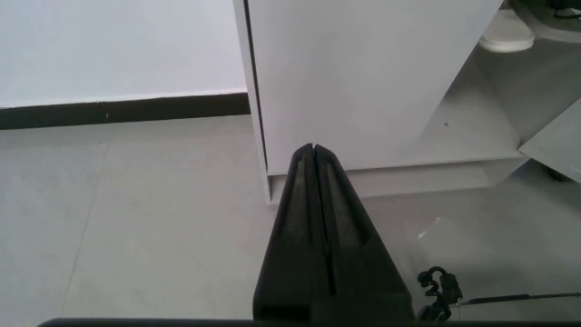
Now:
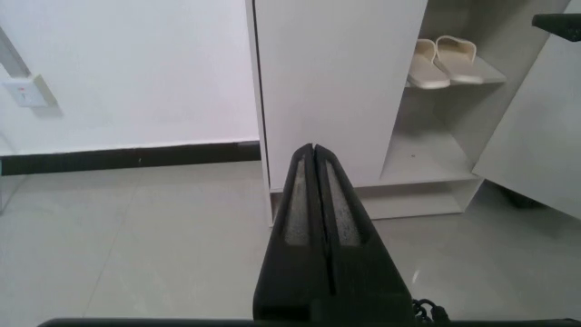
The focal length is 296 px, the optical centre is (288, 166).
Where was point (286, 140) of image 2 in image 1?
[286, 120]
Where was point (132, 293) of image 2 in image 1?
[111, 284]
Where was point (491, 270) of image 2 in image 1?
[517, 260]
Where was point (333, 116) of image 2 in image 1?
[355, 91]
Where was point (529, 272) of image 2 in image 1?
[560, 264]
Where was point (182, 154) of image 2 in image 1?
[158, 109]
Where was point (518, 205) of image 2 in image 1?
[557, 180]
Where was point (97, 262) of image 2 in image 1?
[68, 245]
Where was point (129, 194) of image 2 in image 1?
[99, 159]
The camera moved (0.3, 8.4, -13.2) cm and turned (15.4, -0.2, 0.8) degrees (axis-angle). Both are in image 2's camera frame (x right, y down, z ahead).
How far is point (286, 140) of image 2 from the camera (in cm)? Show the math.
Same point in image 1: (286, 120)
Lens distortion: small
Without the rotation = (286, 120) rotated by (-15.4, 0.2, -0.8) degrees = (287, 200)
Parallax in y = 200 − 140 = 60 px
Pixels from centre = 200 − 166 = 34 px
Depth = (focal length × move down − pixels from centre × move ahead) ÷ parallax = (296 × 8.4 − 34 × (-13.2)) ÷ 60 = (2486.4 − (-448.8)) ÷ 60 = 2935.2 ÷ 60 = 48.9 cm
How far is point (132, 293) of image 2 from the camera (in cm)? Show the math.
Same point in image 1: (111, 284)
Lens distortion: small
Without the rotation = (111, 284) rotated by (-15.4, 0.2, -0.8) degrees = (86, 393)
Parallax in y = 393 − 293 = 100 px
Pixels from centre = 393 − 166 = 227 px
Depth = (focal length × move down − pixels from centre × move ahead) ÷ parallax = (296 × 8.4 − 227 × (-13.2)) ÷ 100 = (2486.4 − (-2996.4)) ÷ 100 = 5482.8 ÷ 100 = 54.8 cm
